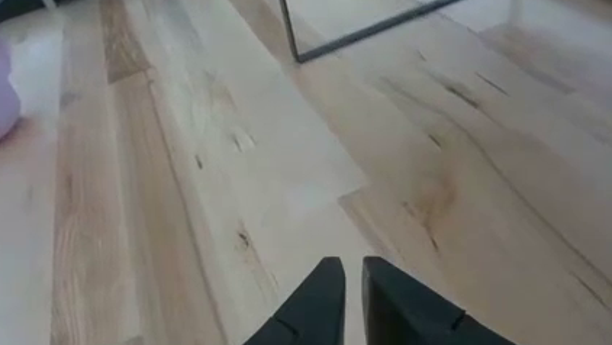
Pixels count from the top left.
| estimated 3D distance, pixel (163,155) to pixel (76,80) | 0.18 m |
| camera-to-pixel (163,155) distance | 0.31 m |
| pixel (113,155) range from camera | 0.32 m |
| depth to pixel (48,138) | 0.36 m |
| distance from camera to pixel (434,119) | 0.28 m |
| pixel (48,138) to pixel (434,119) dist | 0.28 m |
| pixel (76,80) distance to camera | 0.43 m |
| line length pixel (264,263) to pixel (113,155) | 0.16 m |
